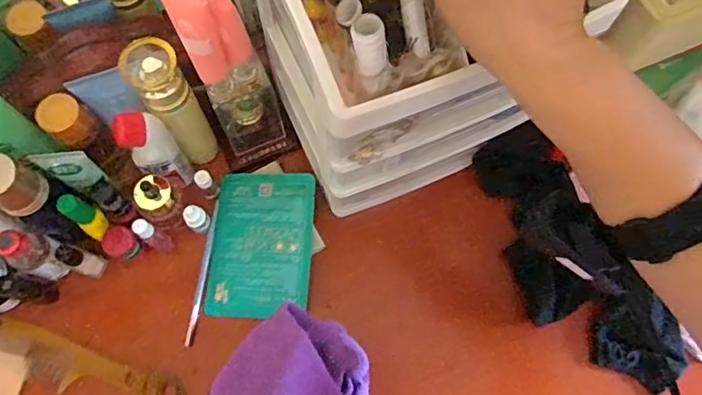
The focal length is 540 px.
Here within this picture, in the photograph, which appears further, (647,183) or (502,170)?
(502,170)

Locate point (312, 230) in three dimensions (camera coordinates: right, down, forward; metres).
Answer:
(-0.039, 0.033, 0.542)

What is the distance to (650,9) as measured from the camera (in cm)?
41.0

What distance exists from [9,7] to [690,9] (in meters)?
0.569

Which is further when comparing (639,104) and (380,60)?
(380,60)

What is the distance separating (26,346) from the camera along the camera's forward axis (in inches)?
20.25

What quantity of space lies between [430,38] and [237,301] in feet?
1.035

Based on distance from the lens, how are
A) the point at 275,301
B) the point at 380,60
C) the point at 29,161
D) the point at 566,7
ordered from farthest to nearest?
the point at 275,301 > the point at 29,161 > the point at 380,60 > the point at 566,7

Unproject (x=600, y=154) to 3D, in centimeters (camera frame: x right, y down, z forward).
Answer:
(13.6, -2.4, 29.3)

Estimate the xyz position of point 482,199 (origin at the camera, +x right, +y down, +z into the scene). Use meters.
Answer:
(0.140, 0.002, 0.573)

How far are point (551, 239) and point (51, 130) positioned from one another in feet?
1.568

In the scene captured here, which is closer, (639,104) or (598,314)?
(639,104)

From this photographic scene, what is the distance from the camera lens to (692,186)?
0.277m

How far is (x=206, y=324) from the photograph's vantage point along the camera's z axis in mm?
526

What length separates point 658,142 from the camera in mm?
283

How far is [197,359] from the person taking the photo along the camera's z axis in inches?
20.33

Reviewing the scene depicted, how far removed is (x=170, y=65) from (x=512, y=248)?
38.0 centimetres

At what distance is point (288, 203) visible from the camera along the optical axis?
540mm

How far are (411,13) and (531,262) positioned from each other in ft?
1.036

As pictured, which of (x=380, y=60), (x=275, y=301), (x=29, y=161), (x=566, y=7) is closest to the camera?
(x=566, y=7)

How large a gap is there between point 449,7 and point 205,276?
0.364 meters

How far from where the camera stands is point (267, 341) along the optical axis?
1.041 feet

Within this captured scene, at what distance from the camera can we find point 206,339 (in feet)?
1.713
